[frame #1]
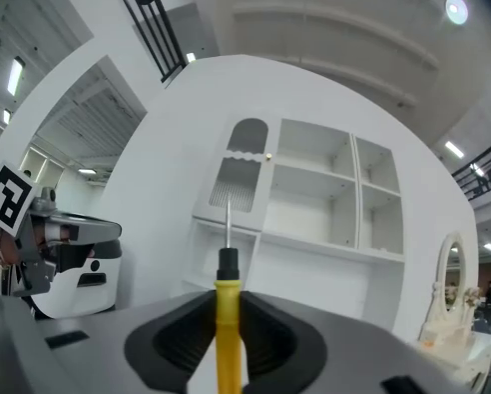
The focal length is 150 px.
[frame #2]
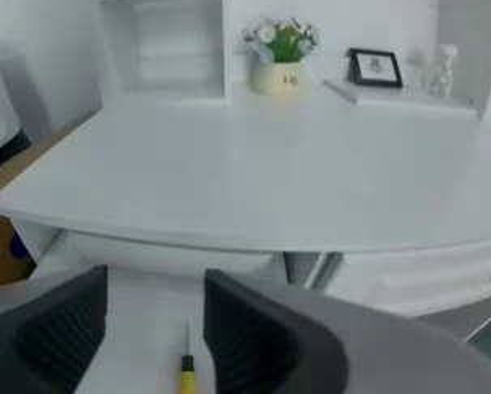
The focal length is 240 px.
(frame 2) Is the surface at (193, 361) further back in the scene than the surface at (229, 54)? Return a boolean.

False

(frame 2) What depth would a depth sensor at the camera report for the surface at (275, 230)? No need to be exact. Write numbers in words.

Two hundred thirty-four millimetres

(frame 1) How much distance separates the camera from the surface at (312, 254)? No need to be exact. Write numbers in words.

Seven hundred forty-five millimetres

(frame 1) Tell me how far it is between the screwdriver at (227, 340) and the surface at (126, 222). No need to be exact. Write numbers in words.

One thousand one hundred eighty-four millimetres

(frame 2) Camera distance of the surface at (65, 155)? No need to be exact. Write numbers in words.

Two hundred ninety-seven millimetres

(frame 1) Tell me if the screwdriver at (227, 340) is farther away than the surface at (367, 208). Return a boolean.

False

